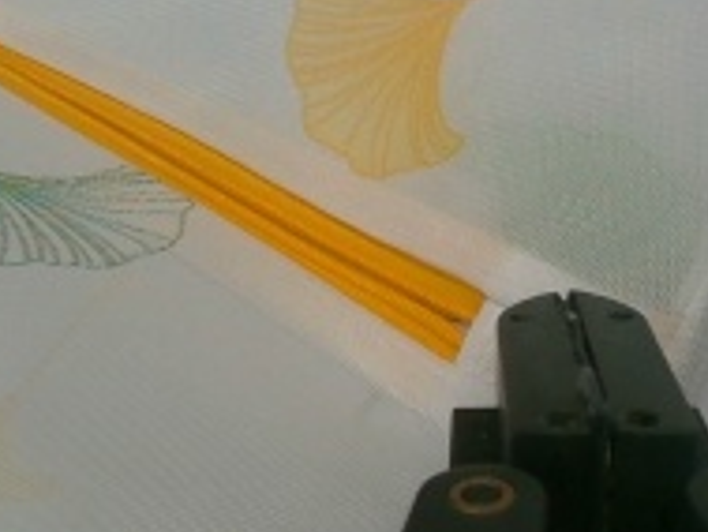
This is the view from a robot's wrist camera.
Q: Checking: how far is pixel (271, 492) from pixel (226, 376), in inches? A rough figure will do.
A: They're about 1 in apart.
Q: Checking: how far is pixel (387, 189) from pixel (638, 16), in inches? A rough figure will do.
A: They're about 2 in apart.
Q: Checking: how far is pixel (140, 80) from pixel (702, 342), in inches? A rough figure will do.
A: They're about 5 in apart.
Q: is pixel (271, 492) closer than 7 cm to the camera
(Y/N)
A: N
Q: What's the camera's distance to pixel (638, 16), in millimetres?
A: Approximately 133 mm.
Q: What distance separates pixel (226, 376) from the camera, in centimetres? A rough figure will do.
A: Maybe 13 cm.
